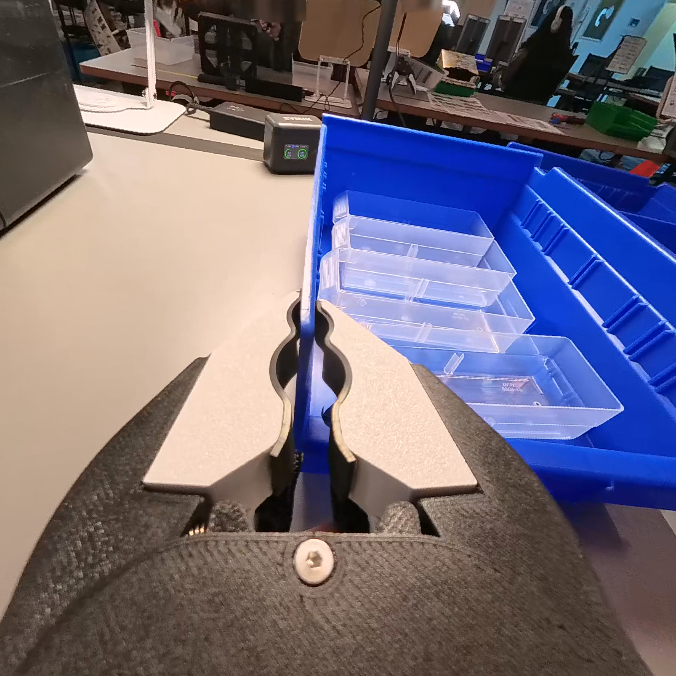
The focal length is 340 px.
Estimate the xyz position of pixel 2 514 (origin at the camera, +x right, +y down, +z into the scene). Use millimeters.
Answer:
(-146, 77, 140)

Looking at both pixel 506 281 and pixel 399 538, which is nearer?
pixel 399 538

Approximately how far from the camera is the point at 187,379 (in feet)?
0.282

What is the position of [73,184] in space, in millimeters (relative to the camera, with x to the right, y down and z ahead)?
(-274, -159, 327)

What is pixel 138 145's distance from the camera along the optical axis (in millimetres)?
423

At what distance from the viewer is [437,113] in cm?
151.7

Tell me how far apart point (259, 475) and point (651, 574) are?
22.9 centimetres

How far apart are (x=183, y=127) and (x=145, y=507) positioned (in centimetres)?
59.8

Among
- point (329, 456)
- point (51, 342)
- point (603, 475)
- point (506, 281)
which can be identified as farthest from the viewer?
point (506, 281)

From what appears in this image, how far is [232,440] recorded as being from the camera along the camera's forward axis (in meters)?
0.072

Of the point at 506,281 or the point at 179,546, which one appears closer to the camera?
the point at 179,546

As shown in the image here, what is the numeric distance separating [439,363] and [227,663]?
0.213 metres

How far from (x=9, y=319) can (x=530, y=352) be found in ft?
1.140

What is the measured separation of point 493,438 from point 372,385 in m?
0.029

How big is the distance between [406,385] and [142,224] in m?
0.317

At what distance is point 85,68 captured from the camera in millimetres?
1331

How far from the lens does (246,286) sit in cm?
27.5

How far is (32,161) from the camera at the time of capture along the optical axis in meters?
0.269

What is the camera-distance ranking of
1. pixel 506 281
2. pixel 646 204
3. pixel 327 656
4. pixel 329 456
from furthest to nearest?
1. pixel 646 204
2. pixel 506 281
3. pixel 329 456
4. pixel 327 656

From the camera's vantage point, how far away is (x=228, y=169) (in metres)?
0.424

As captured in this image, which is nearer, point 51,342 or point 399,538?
point 399,538

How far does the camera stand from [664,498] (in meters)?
0.165

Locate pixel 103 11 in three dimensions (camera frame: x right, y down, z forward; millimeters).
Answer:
(-2429, -3376, 3238)
